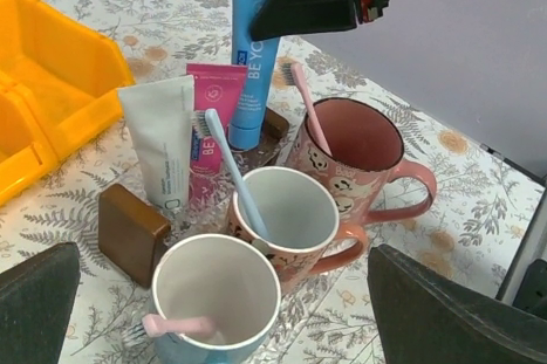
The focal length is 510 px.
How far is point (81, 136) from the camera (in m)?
0.479
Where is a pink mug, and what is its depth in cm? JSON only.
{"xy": [376, 150], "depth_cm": 44.7}
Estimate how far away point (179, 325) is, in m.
0.282
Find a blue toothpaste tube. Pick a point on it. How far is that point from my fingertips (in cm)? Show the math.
Where the fingertips would meet: pixel (224, 253), depth ≈ 14.9 cm
Blue toothpaste tube: pixel (255, 53), depth ≈ 40.4 cm
Forward = object depth − fingertip depth = 40.4 − 14.9 = 25.5 cm
Right of the fingertips ≈ 2.1 cm
Down from the fingertips ≈ -12.9 cm
Distance = √(forward² + right² + down²) = √(25.5² + 2.1² + (-12.9)²) = 28.7 cm
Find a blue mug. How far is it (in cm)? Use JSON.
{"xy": [217, 284], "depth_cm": 36.3}
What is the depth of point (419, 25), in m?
0.700
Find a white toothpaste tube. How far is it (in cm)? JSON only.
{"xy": [158, 102], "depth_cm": 32.8}
